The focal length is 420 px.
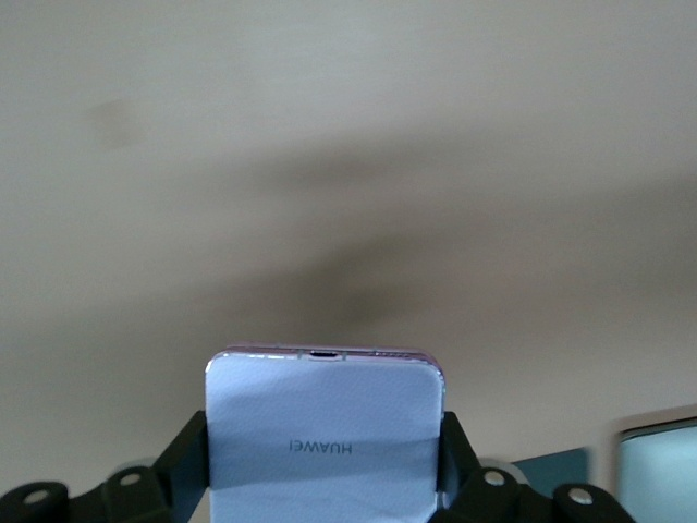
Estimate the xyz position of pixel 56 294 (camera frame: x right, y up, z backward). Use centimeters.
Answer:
(-23.5, -2.3, -33.2)

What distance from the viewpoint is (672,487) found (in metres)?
0.431

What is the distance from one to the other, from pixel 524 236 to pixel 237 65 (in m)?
0.245

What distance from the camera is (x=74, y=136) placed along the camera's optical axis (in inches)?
11.36

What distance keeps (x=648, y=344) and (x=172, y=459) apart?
413 mm

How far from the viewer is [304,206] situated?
31.5 centimetres

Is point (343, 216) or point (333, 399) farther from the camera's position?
point (343, 216)

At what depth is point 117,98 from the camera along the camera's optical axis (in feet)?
0.922

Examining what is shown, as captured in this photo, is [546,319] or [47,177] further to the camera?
[546,319]

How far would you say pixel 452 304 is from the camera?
13.92 inches

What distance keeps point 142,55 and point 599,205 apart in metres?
0.346

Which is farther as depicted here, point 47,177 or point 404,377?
point 47,177

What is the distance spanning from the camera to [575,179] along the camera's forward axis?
0.318 meters

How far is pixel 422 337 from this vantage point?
0.364m

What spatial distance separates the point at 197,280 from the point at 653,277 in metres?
0.378

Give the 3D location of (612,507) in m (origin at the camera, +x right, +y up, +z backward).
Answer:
(0.059, -0.055, -0.095)

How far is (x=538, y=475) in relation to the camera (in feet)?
1.397
